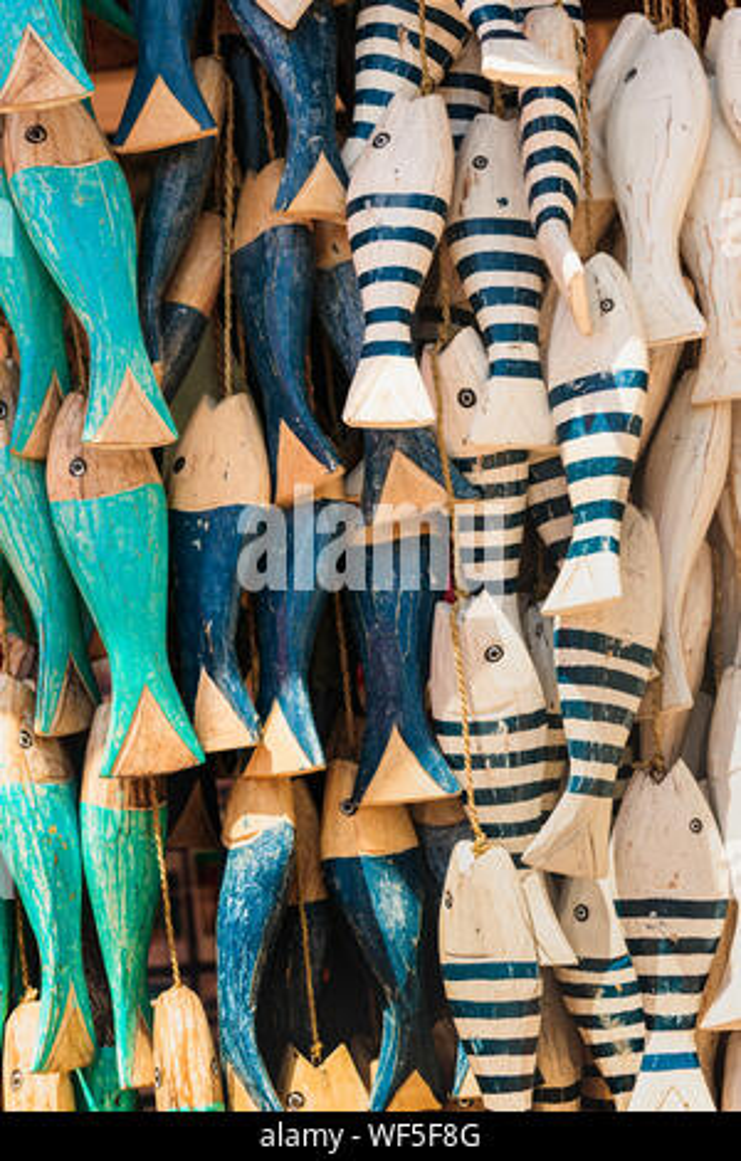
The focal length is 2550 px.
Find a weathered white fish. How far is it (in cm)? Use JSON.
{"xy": [670, 927], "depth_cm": 107.8}
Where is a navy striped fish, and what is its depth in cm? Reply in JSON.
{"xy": [603, 705], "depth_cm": 106.0}
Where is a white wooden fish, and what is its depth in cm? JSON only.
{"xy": [596, 431], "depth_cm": 105.1}
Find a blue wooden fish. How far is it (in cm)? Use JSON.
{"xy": [122, 591], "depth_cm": 108.7}
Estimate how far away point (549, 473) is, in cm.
109.7
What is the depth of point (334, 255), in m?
1.122
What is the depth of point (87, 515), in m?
1.088
